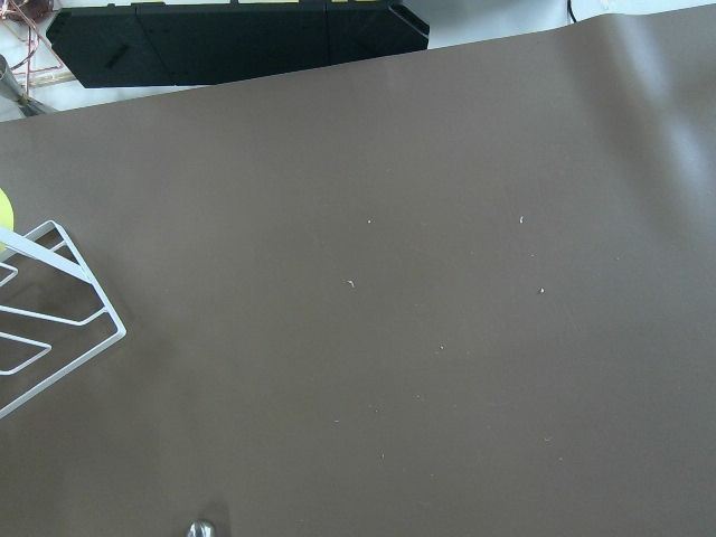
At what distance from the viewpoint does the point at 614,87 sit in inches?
21.37

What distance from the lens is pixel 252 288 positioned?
0.484 meters

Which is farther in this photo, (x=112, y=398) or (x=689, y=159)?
(x=689, y=159)

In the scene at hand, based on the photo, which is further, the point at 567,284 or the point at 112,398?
the point at 567,284

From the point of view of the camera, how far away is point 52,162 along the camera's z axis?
1.680ft

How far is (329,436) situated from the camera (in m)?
0.451

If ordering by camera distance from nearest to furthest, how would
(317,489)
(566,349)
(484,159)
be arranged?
(317,489) < (566,349) < (484,159)

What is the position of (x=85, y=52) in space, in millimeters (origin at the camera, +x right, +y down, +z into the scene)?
(-290, -234, 551)

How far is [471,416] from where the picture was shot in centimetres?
45.7

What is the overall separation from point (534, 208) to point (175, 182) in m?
0.351

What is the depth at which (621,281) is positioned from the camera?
49.0cm

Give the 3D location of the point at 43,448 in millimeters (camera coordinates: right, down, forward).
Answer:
(-271, 152, 445)

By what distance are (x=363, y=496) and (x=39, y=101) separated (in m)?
0.601

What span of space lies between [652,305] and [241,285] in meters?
0.384

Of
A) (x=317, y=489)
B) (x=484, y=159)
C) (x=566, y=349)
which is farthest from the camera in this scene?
(x=484, y=159)

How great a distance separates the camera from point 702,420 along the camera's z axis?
459mm

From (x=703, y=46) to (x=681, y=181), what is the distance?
6.56 inches

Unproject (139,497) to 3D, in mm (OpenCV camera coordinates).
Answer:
(-184, 190, 437)

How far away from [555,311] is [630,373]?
0.084 m

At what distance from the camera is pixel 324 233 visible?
1.634ft

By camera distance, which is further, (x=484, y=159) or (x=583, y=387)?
(x=484, y=159)

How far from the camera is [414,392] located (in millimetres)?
462

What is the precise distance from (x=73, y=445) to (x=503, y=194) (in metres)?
0.454
